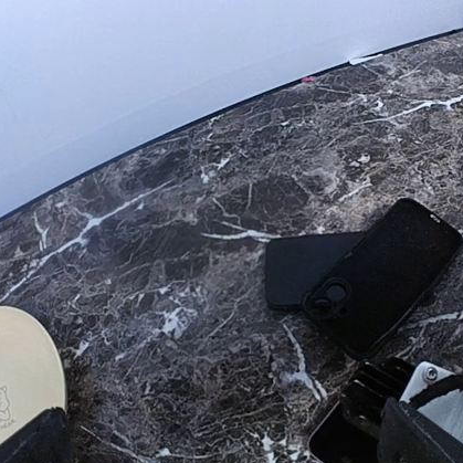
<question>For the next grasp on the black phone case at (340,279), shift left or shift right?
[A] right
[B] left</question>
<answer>A</answer>
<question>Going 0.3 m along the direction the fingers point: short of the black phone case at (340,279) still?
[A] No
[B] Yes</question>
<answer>A</answer>
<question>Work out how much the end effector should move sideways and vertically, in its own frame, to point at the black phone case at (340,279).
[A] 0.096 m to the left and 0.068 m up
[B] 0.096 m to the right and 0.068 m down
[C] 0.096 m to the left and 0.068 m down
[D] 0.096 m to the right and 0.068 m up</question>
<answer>B</answer>
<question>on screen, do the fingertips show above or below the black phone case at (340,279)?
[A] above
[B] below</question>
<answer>B</answer>
